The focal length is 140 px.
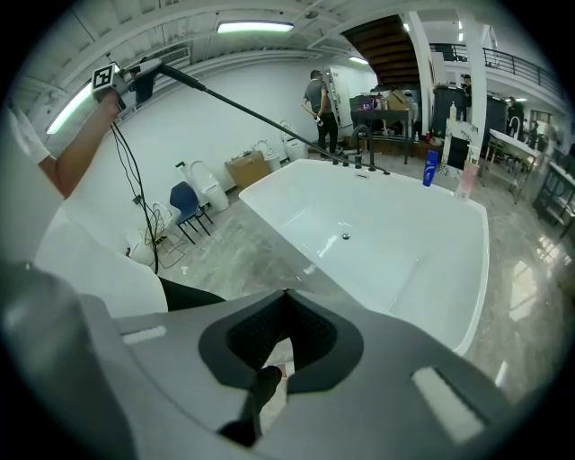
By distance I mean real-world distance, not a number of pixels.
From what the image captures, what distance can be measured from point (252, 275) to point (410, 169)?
2.663m

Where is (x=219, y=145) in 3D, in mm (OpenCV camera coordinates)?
(-1439, -1673, 2432)

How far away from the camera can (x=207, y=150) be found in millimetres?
2346

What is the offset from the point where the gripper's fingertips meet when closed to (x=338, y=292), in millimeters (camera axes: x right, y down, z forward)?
(172, 167, 298)

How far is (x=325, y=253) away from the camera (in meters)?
1.024

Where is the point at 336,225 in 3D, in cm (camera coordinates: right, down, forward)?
(43.0, -0.5, 116.8)

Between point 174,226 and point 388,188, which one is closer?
point 388,188

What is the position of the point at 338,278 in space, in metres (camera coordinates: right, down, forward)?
(0.150, 0.160, 0.377)

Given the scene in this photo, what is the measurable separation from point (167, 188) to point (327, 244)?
3137 mm

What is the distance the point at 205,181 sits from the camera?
234.8 centimetres

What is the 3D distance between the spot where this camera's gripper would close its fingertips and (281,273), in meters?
1.058

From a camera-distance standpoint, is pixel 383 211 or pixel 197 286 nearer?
pixel 383 211

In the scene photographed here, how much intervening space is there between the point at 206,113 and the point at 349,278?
3483mm

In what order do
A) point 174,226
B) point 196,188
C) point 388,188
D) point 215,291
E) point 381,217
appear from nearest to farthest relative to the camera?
1. point 388,188
2. point 381,217
3. point 215,291
4. point 174,226
5. point 196,188

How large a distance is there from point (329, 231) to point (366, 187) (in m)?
0.480

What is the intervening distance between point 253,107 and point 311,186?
269.3cm

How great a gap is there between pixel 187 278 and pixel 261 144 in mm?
2850

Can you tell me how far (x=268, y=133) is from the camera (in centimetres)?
284.5

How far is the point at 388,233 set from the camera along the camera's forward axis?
822 mm

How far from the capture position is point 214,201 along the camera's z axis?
7.453ft

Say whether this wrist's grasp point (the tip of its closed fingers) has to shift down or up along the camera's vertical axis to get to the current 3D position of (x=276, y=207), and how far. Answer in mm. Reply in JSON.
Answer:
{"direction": "up", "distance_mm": 234}

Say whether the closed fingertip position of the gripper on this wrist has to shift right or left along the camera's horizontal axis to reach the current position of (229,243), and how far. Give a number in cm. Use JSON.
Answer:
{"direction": "left", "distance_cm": 74.2}

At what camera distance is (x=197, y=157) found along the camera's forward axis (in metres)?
2.288

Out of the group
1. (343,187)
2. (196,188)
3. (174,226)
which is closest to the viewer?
(343,187)

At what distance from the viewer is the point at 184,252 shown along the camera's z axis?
180.1 centimetres

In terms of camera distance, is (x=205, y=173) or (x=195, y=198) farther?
(x=205, y=173)

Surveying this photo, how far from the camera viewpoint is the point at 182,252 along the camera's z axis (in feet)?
5.962
